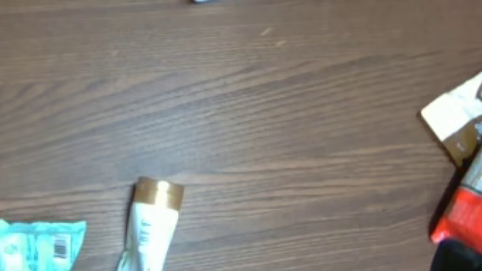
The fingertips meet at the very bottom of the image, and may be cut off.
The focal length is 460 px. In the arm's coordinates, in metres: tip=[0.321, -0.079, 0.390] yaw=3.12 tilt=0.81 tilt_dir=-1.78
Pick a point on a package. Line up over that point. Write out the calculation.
Package: pixel (38, 247)
Where the gripper would land: (101, 262)
Error right in the picture ≈ -0.060 m
Error up in the picture ≈ 0.013 m
Picture right, in the arm's axes = (cos(yaw), sin(yaw)) = (cos(3.12), sin(3.12)) = (-1.000, 0.022)
Picture up, in the arm's axes = (-sin(yaw), cos(yaw)) = (-0.022, -1.000)
Move = error right × picture right + error up × picture up = -0.060 × (-1.000, 0.022) + 0.013 × (-0.022, -1.000) = (0.060, -0.014) m
New position = tip + move = (0.321, -0.079) + (0.060, -0.014) = (0.381, -0.093) m
Length of the move = √(0.060² + (-0.014)²) = 0.062 m
Lined up already (within 0.02 m)? 0.062 ≥ 0.02, so no
